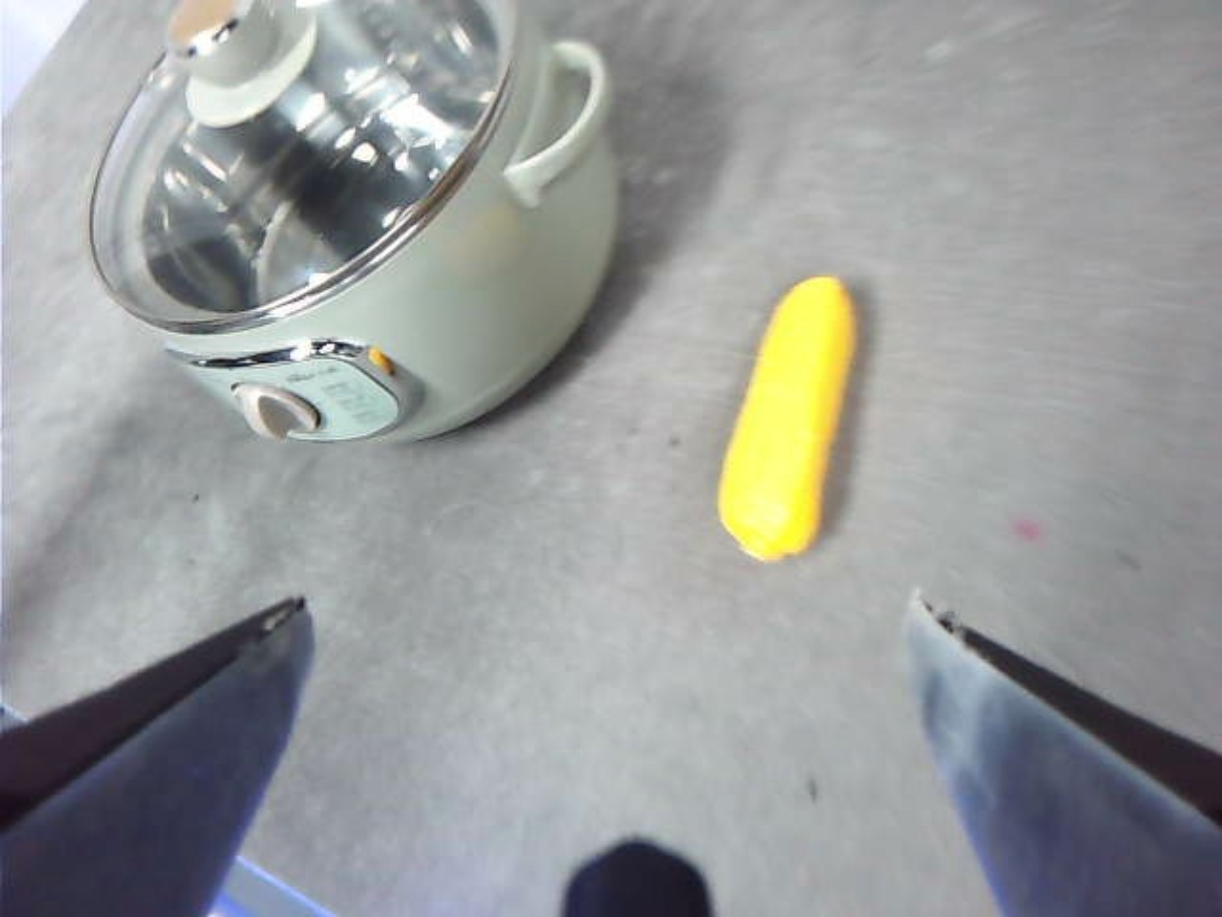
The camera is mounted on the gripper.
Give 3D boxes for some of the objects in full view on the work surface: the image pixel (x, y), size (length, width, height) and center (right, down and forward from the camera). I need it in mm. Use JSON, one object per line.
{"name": "yellow corn cob", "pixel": [776, 463], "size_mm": [130, 42, 30], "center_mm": [80, -17, 382]}

